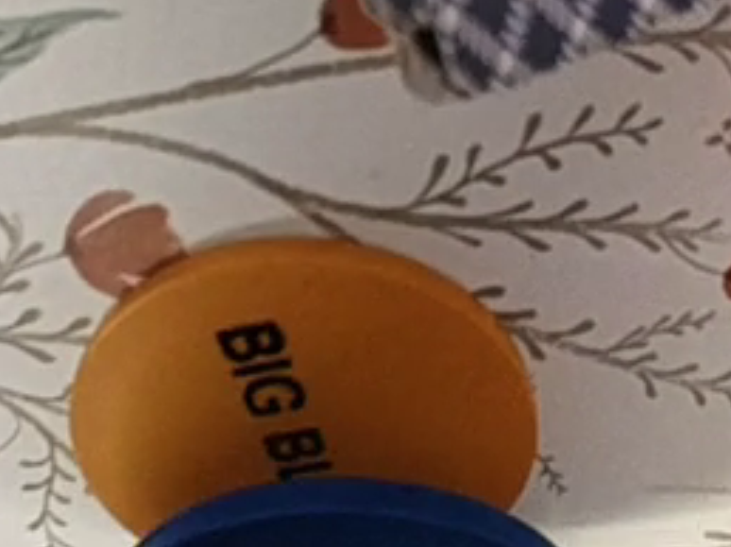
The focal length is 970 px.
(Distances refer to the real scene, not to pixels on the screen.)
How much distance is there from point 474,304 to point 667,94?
26 millimetres

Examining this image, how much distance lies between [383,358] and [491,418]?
13 mm

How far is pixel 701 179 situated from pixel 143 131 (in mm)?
50

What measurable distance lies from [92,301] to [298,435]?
24 mm

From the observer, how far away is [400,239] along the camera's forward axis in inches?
3.46

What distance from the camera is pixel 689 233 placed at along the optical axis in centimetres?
8.8

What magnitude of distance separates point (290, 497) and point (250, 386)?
0.046ft

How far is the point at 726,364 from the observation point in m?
0.097

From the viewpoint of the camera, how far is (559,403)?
10.0 cm

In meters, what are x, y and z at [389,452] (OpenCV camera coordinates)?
(0.002, 0.018, 0.095)

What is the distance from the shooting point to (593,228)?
8.7 cm

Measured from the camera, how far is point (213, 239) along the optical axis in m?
0.088

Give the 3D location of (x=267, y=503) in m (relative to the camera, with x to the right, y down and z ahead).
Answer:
(-0.008, 0.020, 0.081)

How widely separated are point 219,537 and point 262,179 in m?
0.032

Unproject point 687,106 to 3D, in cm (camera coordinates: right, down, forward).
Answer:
(2.8, -1.4, 8.1)

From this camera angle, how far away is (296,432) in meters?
0.094

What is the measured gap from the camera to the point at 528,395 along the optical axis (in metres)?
0.094

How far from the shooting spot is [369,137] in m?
0.082
